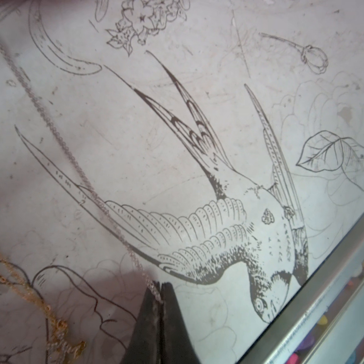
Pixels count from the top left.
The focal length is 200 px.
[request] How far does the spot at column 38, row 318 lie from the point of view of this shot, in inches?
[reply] 3.4 inches
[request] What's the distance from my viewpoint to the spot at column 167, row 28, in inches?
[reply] 4.7 inches
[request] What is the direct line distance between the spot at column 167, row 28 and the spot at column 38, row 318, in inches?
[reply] 6.2 inches
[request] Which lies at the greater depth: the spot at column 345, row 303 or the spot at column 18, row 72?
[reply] the spot at column 345, row 303
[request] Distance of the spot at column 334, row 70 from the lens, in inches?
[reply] 6.1 inches
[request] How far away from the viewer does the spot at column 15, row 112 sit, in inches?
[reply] 3.6 inches
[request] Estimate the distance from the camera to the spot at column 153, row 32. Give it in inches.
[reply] 4.6 inches
